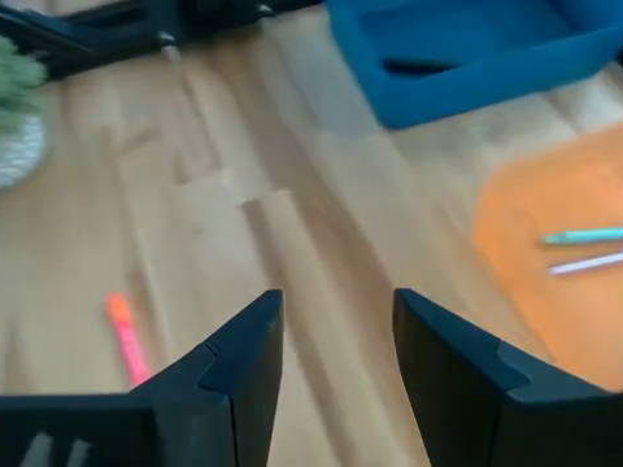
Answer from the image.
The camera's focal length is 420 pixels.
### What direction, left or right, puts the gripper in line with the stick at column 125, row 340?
Left.

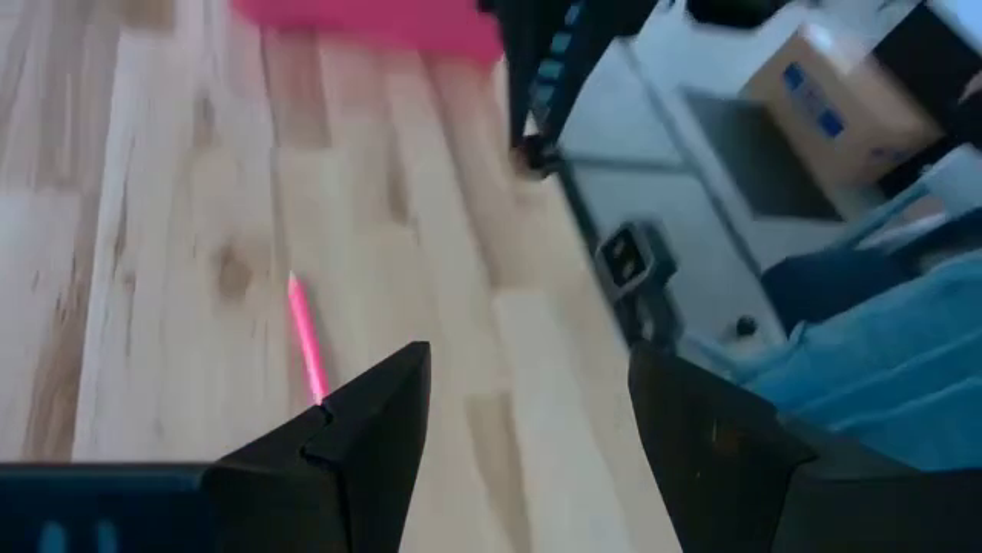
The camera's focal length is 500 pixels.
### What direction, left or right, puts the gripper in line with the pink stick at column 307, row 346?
Left.

